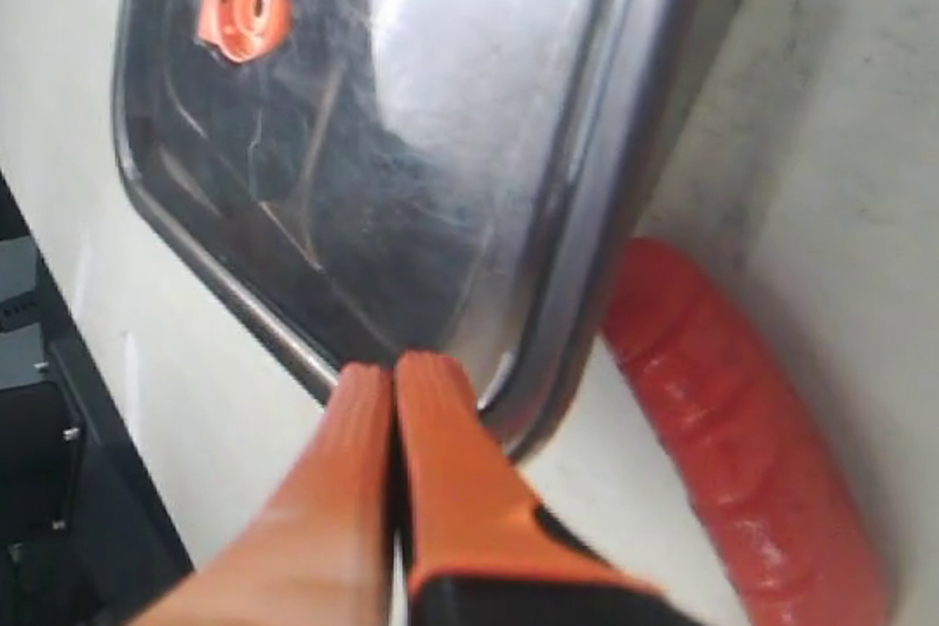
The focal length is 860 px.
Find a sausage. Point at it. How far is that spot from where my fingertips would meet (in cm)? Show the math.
Where the fingertips would meet: at (402, 437), depth ≈ 12.0 cm
Sausage: at (744, 442), depth ≈ 16.5 cm
Ahead = object depth − fingertip depth = 16.5 − 12.0 = 4.5 cm
Right of the fingertips ≈ 6.6 cm
Down from the fingertips ≈ 1.3 cm
Distance = √(ahead² + right² + down²) = √(4.5² + 6.6² + 1.3²) = 8.1 cm
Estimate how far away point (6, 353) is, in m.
1.60
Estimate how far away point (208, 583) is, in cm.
6.9
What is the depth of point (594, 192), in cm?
13.2
